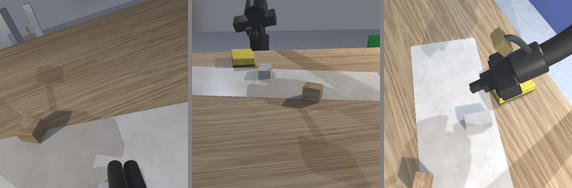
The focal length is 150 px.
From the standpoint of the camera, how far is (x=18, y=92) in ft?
1.54

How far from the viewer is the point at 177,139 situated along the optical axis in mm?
250

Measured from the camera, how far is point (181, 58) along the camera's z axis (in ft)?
1.34

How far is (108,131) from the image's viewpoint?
11.53 inches

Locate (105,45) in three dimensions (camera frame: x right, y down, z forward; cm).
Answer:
(4.5, -18.3, 57.5)

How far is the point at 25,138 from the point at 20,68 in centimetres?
37.9

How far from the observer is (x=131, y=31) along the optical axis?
24.32 inches

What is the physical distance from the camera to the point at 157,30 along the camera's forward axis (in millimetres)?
573

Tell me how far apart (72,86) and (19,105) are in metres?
0.15

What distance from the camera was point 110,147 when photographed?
0.27m

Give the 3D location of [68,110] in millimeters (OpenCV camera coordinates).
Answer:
(-61, 38, 363)

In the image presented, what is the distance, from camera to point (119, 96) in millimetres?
355

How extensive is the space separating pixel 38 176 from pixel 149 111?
9.20 inches

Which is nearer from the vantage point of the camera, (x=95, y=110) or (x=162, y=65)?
(x=95, y=110)

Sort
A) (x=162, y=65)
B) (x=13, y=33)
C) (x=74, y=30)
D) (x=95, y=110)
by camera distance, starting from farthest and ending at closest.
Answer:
(x=13, y=33), (x=74, y=30), (x=162, y=65), (x=95, y=110)

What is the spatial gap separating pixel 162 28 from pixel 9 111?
1.929 feet

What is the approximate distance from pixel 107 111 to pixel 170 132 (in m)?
0.13

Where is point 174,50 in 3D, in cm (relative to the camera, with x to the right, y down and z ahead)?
(23.8, -12.9, 44.6)

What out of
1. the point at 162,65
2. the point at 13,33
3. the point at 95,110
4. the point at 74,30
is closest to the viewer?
the point at 95,110

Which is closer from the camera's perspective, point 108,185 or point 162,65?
point 108,185

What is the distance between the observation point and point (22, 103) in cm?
42.6

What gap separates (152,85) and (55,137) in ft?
0.81
